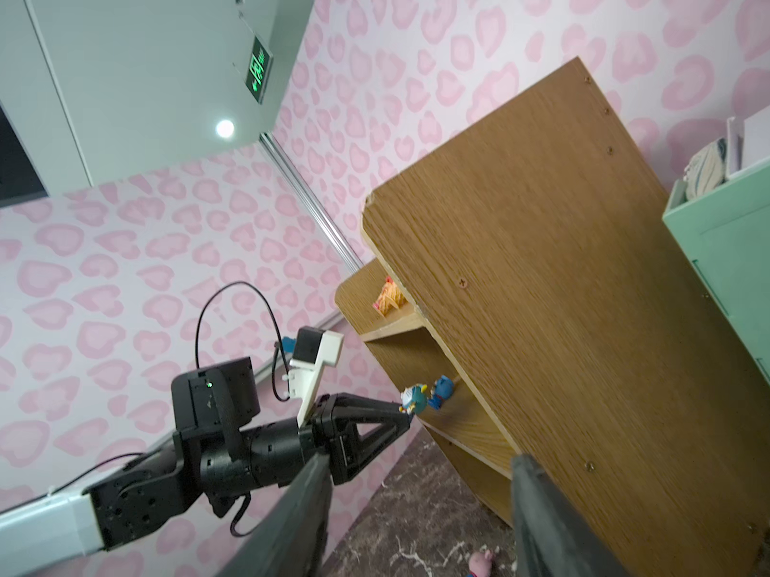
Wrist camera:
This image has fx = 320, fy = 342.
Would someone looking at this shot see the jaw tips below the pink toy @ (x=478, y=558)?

No

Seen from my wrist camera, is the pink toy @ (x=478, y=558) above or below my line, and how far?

Down: 38.1 cm

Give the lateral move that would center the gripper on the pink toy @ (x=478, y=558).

Right: 7.4 cm

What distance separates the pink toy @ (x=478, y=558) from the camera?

About 41.1 cm

